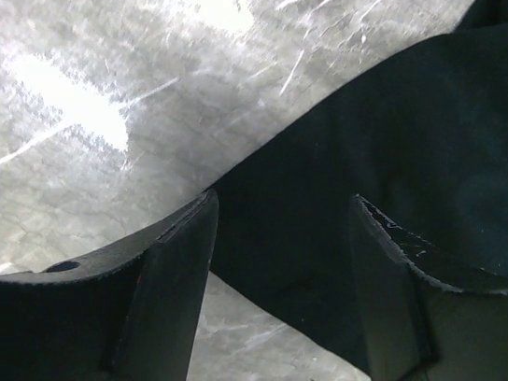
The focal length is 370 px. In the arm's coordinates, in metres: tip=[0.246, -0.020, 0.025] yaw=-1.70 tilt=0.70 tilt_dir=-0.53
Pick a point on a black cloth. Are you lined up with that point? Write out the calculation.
Black cloth: pixel (464, 135)
Going straight down, the gripper lands at: (272, 190)
Gap right in the image ≈ 0.088 m
Gap up in the image ≈ 0.023 m
Image right, in the arm's axes = (cos(yaw), sin(yaw)) = (cos(-1.70), sin(-1.70)) = (-0.129, -0.992)
Image up, in the arm's axes = (-sin(yaw), cos(yaw)) = (0.992, -0.129)
Move = gap right * image right + gap up * image up = 0.088 * (-0.129, -0.992) + 0.023 * (0.992, -0.129) = (0.011, -0.090) m
Target = tip + move = (0.246, -0.020) + (0.011, -0.090) = (0.257, -0.110) m
Distance to move = sqrt(0.011^2 + (-0.090)^2) = 0.091 m
Lined up (within 0.02 m)? 0.091 >= 0.02, so no
